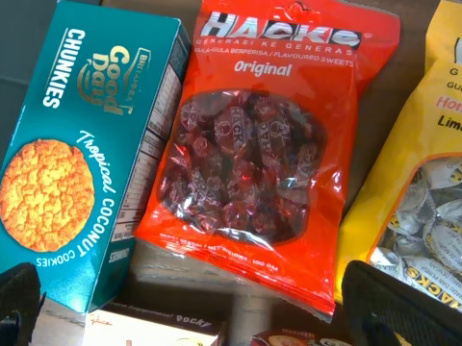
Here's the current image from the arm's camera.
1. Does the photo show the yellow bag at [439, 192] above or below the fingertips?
The yellow bag at [439, 192] appears above the fingertips in the photo.
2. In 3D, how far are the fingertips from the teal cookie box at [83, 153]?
The teal cookie box is 10.1 centimetres away.
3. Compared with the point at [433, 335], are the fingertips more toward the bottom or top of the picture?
The fingertips are nearer the top of the picture than the point at [433, 335].
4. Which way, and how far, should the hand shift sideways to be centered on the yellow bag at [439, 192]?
11.2 centimetres to the right, more or less.
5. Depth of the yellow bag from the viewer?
Approximately 13.7 centimetres.
